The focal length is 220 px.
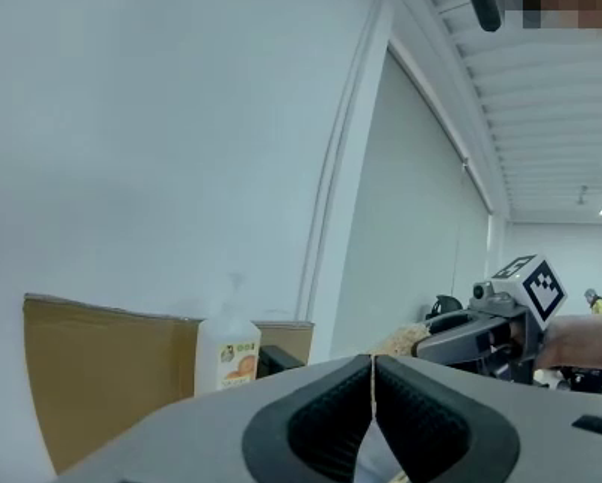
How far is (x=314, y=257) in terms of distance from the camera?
0.615 metres

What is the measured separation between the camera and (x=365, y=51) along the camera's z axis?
0.727 metres

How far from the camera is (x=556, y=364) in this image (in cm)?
14.2

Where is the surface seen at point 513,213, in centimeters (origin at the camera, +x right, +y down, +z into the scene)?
(406.2, -60.7, 309.5)

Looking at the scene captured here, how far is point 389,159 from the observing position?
1.215 metres

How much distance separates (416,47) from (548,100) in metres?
1.478

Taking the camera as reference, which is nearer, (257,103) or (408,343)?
(408,343)

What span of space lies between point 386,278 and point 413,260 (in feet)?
1.100

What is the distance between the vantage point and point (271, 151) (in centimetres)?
55.7

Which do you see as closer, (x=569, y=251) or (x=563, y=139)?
(x=563, y=139)

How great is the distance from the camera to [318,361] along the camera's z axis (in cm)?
59.2

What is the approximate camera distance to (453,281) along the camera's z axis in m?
1.837

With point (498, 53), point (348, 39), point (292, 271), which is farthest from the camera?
point (498, 53)

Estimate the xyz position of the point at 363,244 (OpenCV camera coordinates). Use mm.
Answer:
(306, 14, 1080)

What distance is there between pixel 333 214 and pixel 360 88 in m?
0.487

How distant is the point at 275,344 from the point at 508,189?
4204 millimetres

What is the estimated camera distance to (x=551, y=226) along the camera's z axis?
8.205 feet

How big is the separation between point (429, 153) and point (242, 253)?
1717mm

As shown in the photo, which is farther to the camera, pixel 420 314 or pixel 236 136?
pixel 420 314

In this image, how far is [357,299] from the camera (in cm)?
105.0

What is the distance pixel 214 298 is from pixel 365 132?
67.8 cm

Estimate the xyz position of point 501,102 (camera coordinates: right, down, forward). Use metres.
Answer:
(1.853, -1.443, 1.423)

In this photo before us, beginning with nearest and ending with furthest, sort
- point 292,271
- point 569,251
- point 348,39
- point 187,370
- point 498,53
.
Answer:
1. point 187,370
2. point 292,271
3. point 348,39
4. point 498,53
5. point 569,251
